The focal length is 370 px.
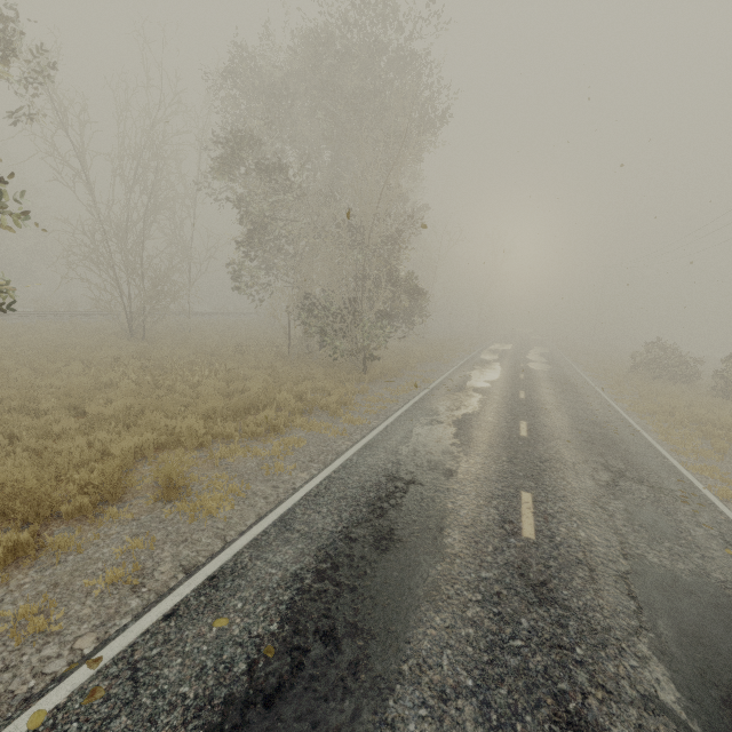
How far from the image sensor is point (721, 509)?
23.2 feet

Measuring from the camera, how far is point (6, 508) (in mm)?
5266

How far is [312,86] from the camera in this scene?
1603 cm

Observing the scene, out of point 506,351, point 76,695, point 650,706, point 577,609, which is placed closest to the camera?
point 76,695

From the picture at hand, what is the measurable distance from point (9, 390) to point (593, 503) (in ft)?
47.5

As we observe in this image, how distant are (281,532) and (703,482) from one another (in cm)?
976

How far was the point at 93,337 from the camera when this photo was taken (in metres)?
20.1

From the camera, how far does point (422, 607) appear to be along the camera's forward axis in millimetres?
3996

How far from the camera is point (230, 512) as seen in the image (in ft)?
19.2

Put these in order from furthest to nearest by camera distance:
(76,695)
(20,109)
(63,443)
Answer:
(20,109) > (63,443) > (76,695)

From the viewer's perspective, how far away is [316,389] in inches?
558

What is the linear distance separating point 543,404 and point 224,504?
472 inches

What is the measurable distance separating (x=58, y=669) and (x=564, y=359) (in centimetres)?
3379

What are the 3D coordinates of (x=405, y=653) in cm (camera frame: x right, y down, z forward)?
(37, 272, 346)

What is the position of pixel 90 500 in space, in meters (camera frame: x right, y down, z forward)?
(-4.18, 2.04, 5.57)

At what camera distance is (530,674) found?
335 centimetres

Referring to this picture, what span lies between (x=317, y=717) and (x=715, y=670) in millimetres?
3871

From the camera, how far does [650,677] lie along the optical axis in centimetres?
343

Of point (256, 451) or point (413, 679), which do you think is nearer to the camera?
point (413, 679)

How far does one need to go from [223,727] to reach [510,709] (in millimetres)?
2297

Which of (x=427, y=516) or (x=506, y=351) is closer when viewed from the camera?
(x=427, y=516)

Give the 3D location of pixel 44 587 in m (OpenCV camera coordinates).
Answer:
(-3.66, 2.51, 4.16)

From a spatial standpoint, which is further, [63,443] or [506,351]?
[506,351]
